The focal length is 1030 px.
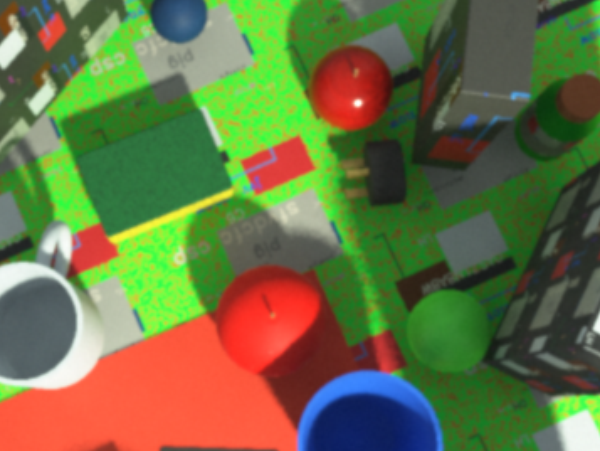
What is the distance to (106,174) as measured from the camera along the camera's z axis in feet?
2.374

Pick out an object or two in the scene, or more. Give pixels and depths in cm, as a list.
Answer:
- bottle (562, 116): 70.0 cm
- box (479, 53): 60.2 cm
- cup (370, 445): 72.6 cm
- plug (378, 174): 73.0 cm

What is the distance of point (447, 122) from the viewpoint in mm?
656

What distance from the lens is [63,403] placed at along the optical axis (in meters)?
0.723

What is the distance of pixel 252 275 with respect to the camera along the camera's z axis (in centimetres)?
68.9

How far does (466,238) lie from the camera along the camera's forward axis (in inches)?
29.99

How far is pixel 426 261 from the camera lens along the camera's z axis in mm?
757

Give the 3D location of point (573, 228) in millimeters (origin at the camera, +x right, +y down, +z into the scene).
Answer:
(174, 2, 670)

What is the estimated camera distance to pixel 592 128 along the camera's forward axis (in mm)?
711

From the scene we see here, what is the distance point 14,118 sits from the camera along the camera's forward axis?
28.24 inches
